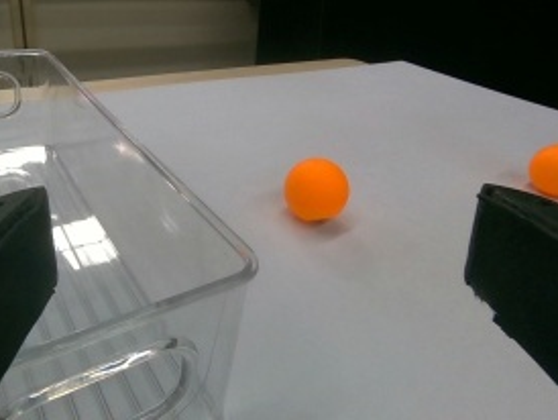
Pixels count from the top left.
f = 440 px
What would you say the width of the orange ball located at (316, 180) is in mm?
about 39 mm

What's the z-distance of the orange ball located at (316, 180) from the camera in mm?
about 263 mm

